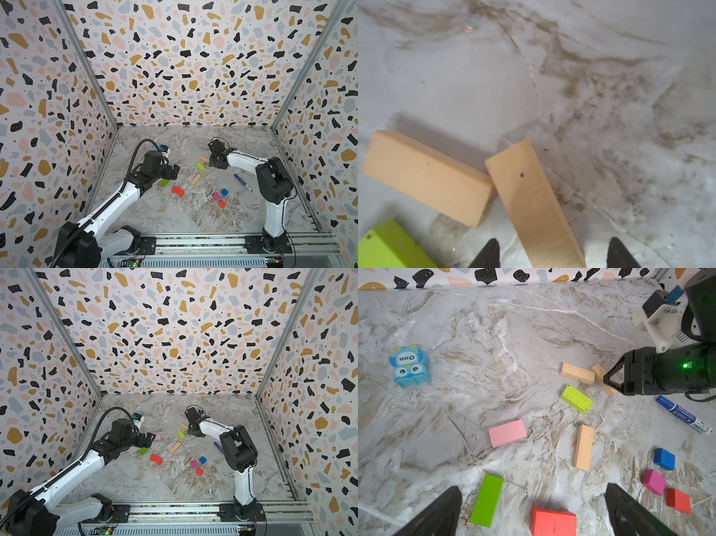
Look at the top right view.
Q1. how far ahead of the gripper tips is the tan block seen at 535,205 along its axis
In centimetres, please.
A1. About 2cm.

